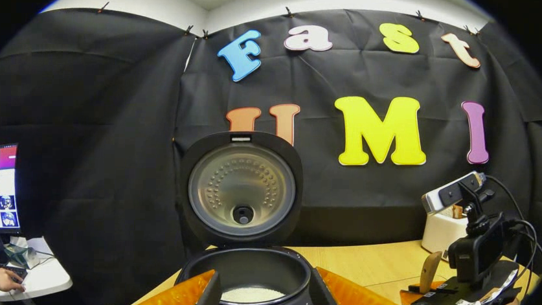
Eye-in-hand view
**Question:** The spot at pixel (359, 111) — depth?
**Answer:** It's 0.695 m away.

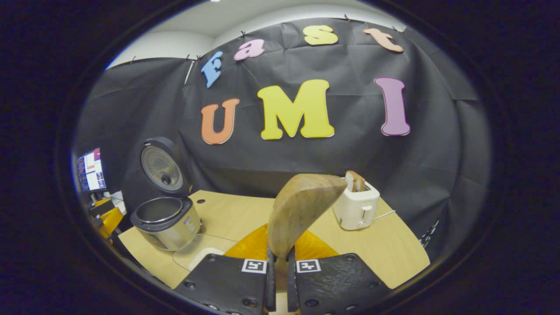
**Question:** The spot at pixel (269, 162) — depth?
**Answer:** It's 0.721 m away.

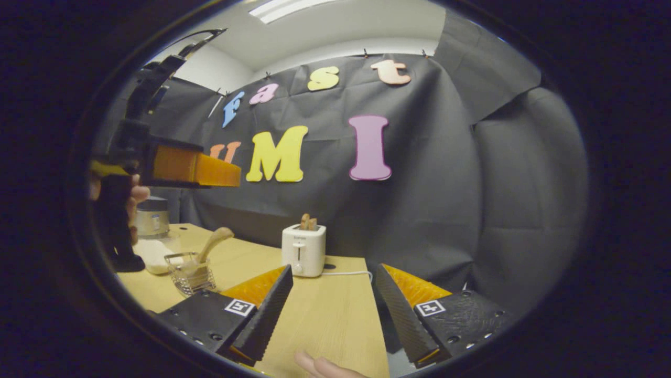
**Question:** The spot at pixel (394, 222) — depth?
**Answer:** It's 0.627 m away.

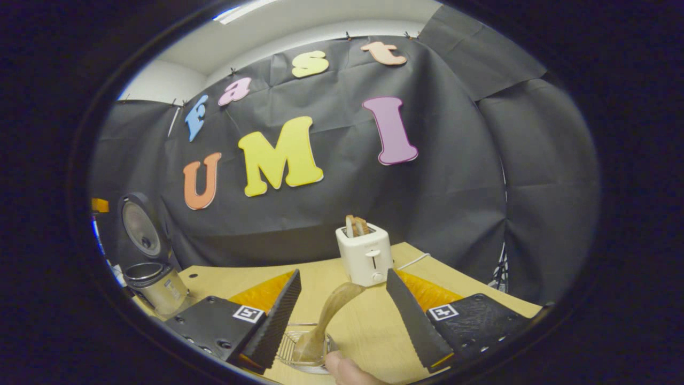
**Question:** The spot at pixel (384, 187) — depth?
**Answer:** It's 0.626 m away.

